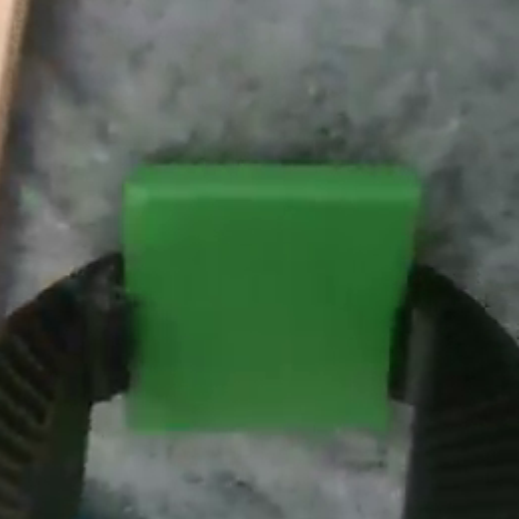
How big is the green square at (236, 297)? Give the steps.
Real size ≈ 3.3 cm
Endpoints: (128, 297), (404, 297)
Apparent size = 404 - 128 = 276 px
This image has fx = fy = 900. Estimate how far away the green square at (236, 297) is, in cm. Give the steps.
Distance from the camera = focal length × real size / apparent size = 900 × 3.3 / 276 = 10.8 cm
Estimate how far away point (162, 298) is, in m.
0.107
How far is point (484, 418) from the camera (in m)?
0.095
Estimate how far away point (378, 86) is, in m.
0.113
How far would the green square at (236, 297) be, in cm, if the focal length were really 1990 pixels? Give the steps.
Distance from the camera = focal length × real size / apparent size = 1990 × 3.3 / 276 = 23.8 cm
